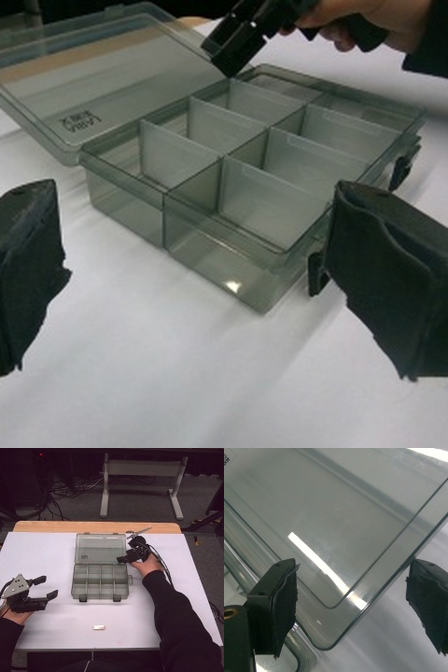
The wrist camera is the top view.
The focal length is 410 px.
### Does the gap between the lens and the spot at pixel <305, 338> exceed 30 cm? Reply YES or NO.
NO

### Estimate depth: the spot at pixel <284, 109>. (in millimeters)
roughly 298 mm

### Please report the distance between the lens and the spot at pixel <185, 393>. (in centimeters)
roughly 16.1 cm

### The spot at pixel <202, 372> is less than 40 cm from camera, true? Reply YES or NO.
YES

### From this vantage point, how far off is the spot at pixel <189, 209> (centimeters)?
roughly 18.6 cm

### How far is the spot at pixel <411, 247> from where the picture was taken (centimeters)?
roughly 8.2 cm

